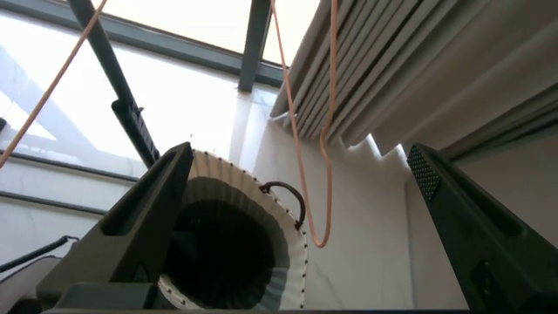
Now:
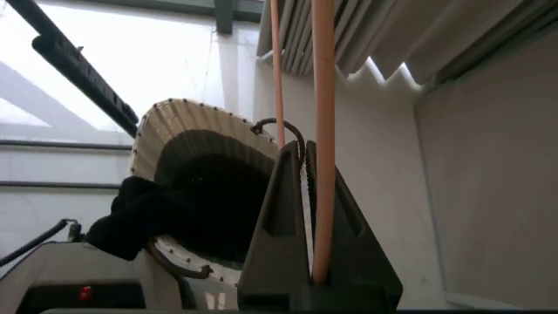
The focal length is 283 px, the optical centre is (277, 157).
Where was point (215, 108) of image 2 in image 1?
[231, 164]
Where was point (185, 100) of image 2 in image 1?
[206, 153]
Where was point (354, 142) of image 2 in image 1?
[347, 208]
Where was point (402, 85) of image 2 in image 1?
[396, 162]
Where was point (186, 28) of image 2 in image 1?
[212, 82]
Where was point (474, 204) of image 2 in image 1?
[454, 288]
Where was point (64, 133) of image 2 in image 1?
[82, 157]
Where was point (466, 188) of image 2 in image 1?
[447, 271]
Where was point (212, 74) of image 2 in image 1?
[228, 126]
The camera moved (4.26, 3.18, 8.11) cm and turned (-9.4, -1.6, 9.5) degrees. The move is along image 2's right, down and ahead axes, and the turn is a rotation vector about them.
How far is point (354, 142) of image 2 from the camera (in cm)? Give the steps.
Match in image 1: (347, 208)
Lens distortion: small
With the camera's turn undone = (347, 208) rotated by (9.4, 1.6, -9.5) degrees = (358, 149)
Shift in y = 149 − 142 = 7 px, too small to triangulate
Depth ≈ 131.1 cm
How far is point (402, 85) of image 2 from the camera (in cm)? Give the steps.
Match in image 1: (396, 162)
Lens distortion: small
With the camera's turn undone = (396, 162) rotated by (9.4, 1.6, -9.5) degrees = (403, 94)
Shift in y = 94 − 85 = 9 px, too small to triangulate
Depth ≈ 139.1 cm
